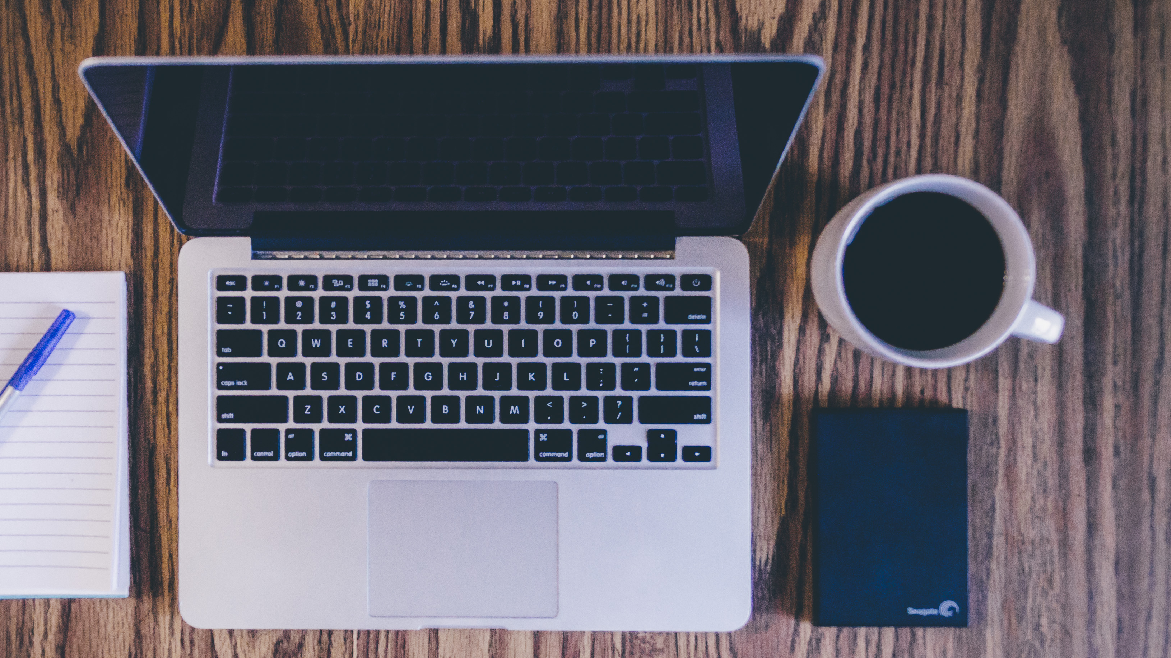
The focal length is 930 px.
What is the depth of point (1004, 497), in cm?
51.9
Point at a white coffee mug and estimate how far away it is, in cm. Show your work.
Position in the image: (999, 321)
Edge pixels: (816, 253), (1061, 315)
Apparent span = sqrt((1061 - 816)^2 + (315 - 253)^2) = 253 px
Physical span ≈ 12.6 cm
Distance from the camera = focal length * physical span / apparent span = 930 * 12.6 / 253 = 46.3 cm
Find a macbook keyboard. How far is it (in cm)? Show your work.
Position in the image: (464, 364)
Edge pixels: (214, 364), (714, 369)
Apparent span = sqrt((714 - 214)^2 + (369 - 364)^2) = 500 px
Physical span ≈ 27.4 cm
Distance from the camera = focal length * physical span / apparent span = 930 * 27.4 / 500 = 51.0 cm
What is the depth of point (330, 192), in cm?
50.1
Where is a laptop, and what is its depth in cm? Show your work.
Position in the image: (464, 332)
Edge pixels: (181, 264), (746, 405)
Apparent span = sqrt((746 - 181)^2 + (405 - 264)^2) = 582 px
Physical span ≈ 31.8 cm
Distance from the camera = focal length * physical span / apparent span = 930 * 31.8 / 582 = 50.8 cm
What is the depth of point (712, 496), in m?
0.504
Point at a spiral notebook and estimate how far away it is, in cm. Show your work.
Position in the image: (33, 449)
Edge pixels: (2, 274), (19, 596)
Apparent span = sqrt((19 - 2)^2 + (596 - 274)^2) = 322 px
Physical span ≈ 18.2 cm
Distance from the camera = focal length * physical span / apparent span = 930 * 18.2 / 322 = 52.6 cm
